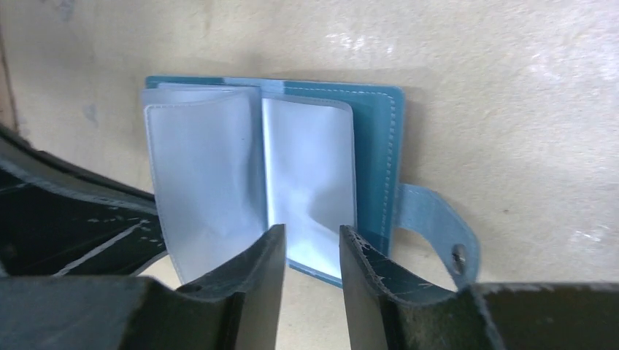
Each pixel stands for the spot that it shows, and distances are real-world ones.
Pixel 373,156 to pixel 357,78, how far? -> I get 1.5 in.
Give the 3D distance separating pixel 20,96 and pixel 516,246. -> 15.0 in
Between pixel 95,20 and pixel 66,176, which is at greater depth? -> Pixel 95,20 is further.
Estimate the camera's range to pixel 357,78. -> I'd say 5.7 in.
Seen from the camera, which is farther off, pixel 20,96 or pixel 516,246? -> Pixel 20,96 is the more distant one.
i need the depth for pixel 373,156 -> Around 5.4 in.
